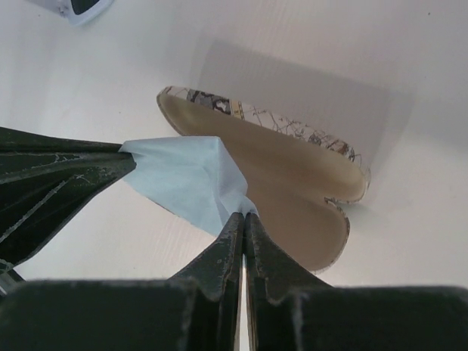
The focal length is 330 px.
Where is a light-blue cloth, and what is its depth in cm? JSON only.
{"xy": [185, 175], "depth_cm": 16.8}
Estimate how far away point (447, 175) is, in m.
0.198
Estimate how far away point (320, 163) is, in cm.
20.1
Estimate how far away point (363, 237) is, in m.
0.223
